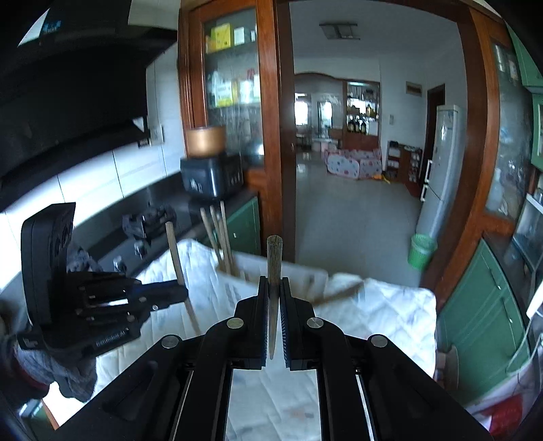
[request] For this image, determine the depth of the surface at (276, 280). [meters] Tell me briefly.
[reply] Around 0.11 metres.
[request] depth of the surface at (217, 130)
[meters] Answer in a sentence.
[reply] I'd estimate 0.89 metres.
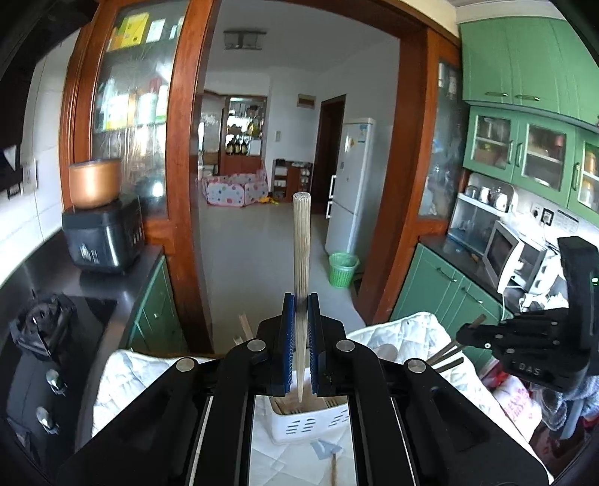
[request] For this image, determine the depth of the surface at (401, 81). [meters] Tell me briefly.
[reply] Around 1.05 metres.
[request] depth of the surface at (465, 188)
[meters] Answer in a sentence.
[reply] I'd estimate 1.23 metres.
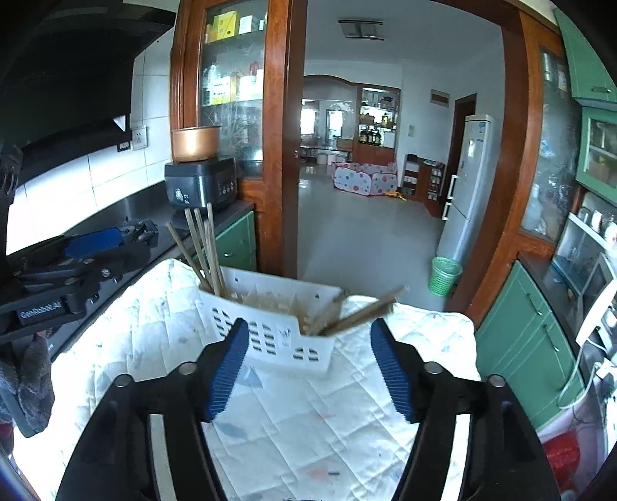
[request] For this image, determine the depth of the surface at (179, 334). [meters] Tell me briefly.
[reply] Around 0.40 metres.
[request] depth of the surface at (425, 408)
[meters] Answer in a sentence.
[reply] I'd estimate 0.06 metres.
